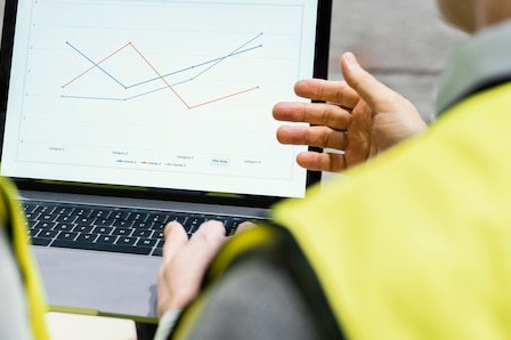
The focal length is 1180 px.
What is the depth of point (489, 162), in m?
0.607
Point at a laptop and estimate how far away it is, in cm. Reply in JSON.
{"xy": [148, 115], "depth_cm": 113.9}
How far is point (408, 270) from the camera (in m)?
0.596
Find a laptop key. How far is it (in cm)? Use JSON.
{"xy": [100, 247], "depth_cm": 99.8}
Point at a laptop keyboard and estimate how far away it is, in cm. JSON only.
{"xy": [110, 227], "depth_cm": 104.4}
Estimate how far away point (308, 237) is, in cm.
60.6
